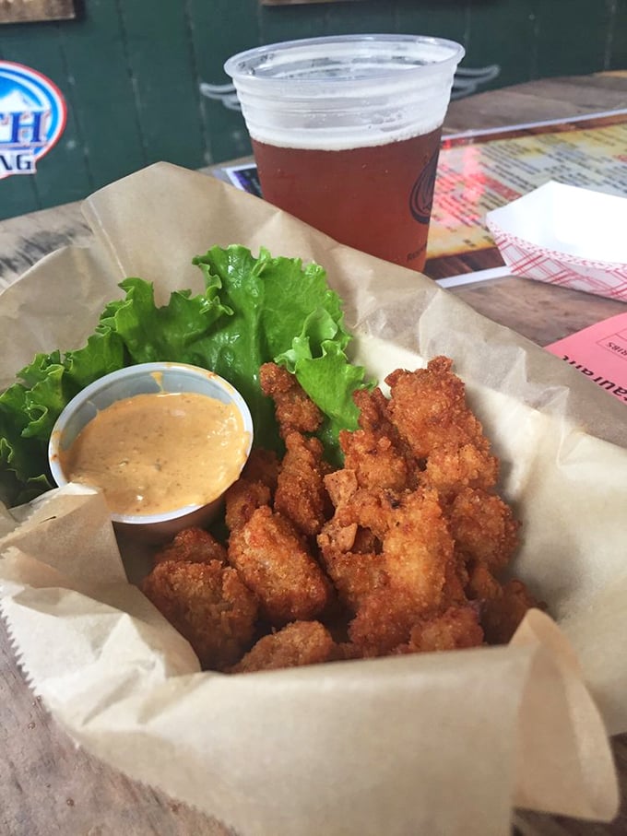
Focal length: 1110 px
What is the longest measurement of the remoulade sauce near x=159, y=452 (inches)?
2.5
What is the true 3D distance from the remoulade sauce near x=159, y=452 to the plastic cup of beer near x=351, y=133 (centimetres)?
13.8
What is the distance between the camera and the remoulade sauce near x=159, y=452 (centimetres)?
36.8
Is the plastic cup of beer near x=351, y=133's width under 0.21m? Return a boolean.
True
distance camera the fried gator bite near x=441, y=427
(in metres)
0.349
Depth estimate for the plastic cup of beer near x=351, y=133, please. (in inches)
15.9
